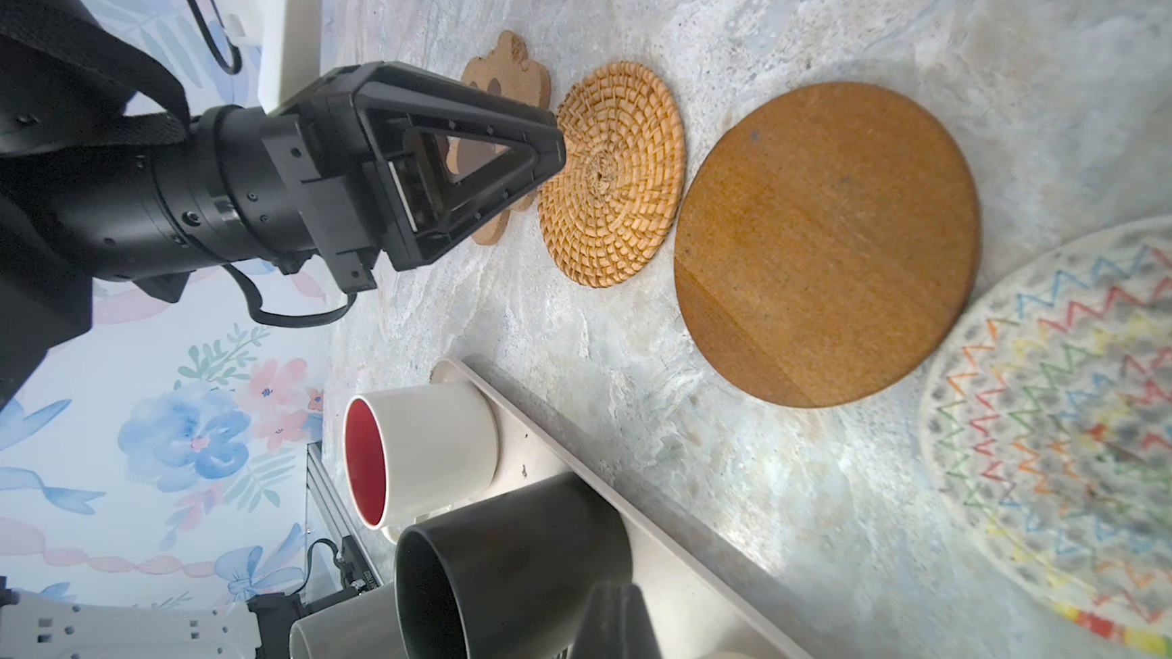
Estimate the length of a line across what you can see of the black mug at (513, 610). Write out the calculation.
Physical size ≈ 11.9 cm
Opposite edges: (405, 647), (631, 570)
Apparent size = √((631 − 405)² + (647 − 570)²) = 239 px
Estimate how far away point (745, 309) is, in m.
0.183
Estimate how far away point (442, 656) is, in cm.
23.2
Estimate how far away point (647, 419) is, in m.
0.239
